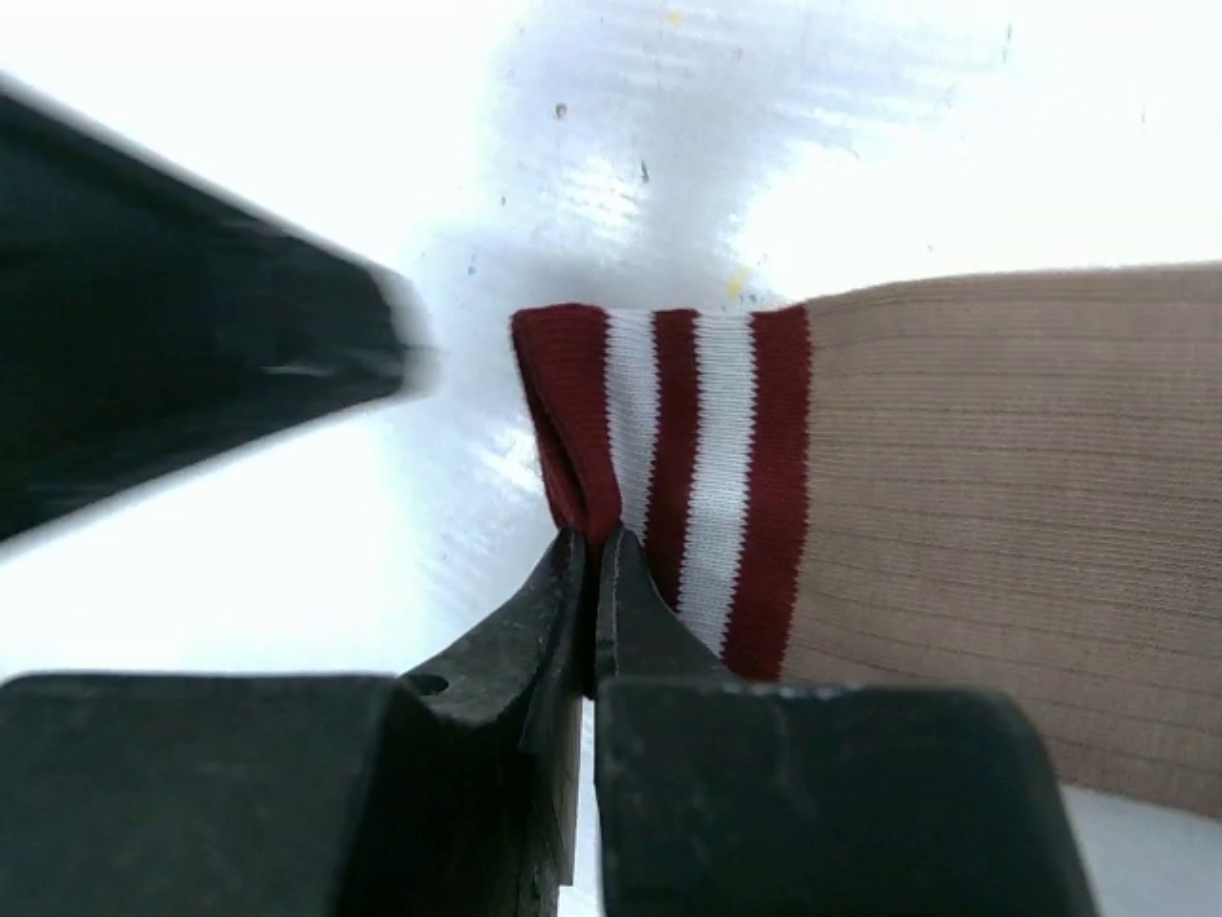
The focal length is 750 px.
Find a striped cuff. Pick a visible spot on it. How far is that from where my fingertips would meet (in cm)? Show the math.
Where the fingertips would meet: at (599, 548), depth ≈ 14.9 cm
Striped cuff: at (669, 415), depth ≈ 14.6 cm
Forward = object depth − fingertip depth = 14.6 − 14.9 = -0.3 cm
Right of the fingertips ≈ 1.4 cm
Down from the fingertips ≈ -2.6 cm
Total distance = √(forward² + right² + down²) = √((-0.3)² + 1.4² + (-2.6)²) = 3.0 cm
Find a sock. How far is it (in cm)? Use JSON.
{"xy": [948, 482], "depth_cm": 12.6}
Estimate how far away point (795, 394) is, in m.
0.137
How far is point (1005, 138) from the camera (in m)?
0.122
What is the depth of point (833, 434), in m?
0.134
